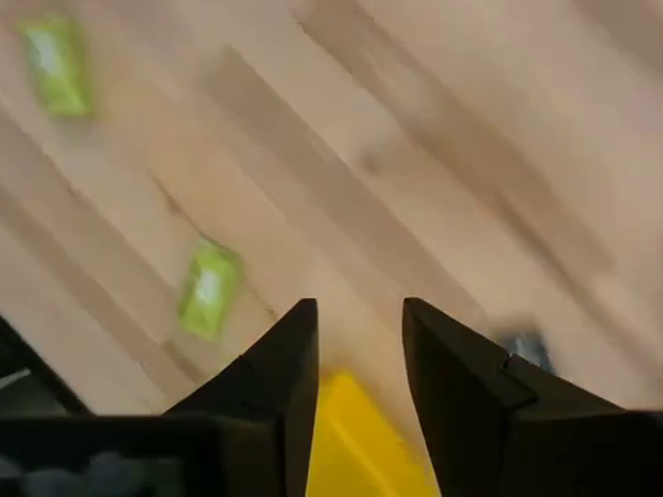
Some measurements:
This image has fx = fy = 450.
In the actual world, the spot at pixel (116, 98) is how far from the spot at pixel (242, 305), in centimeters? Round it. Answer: My estimate is 14 cm.
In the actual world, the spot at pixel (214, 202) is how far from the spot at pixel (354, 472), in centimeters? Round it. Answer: My estimate is 17 cm.
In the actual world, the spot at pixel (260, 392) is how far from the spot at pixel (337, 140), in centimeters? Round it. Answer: My estimate is 19 cm.
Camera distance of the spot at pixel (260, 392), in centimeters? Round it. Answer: That's 6 cm.
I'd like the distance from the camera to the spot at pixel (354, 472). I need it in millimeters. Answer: About 240 mm from the camera.
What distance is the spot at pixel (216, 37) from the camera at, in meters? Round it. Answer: Roughly 0.23 m from the viewpoint.
